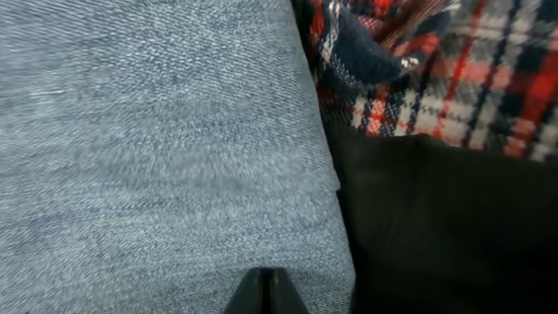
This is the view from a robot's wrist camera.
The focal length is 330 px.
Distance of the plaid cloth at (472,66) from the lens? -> 8.8 centimeters.
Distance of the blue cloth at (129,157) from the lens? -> 7.9 centimeters.
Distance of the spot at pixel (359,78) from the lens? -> 9.0 centimeters.
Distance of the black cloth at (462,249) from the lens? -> 8.7 centimeters.
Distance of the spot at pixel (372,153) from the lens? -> 9.8 centimeters.
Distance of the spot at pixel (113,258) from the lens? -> 8.2 centimeters.
